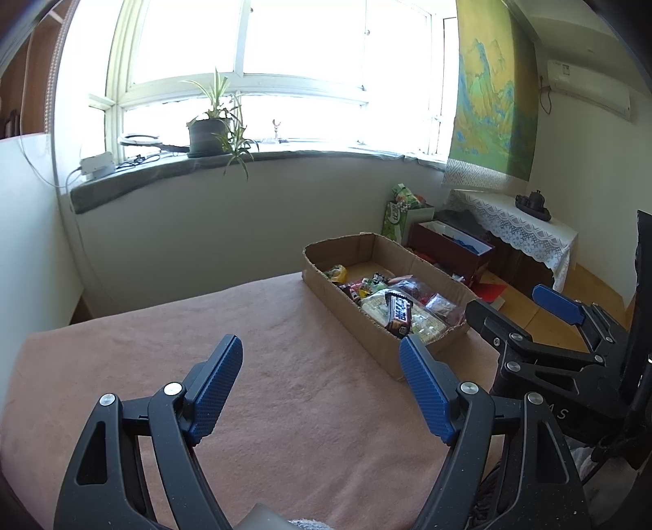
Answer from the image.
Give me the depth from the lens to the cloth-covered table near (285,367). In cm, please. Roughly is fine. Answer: The camera is 28 cm from the cloth-covered table near (285,367).
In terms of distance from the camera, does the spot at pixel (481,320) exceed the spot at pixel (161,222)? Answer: no
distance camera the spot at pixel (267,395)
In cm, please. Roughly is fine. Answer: It's 25 cm away.
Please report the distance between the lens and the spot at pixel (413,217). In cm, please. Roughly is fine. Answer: Close to 94 cm.
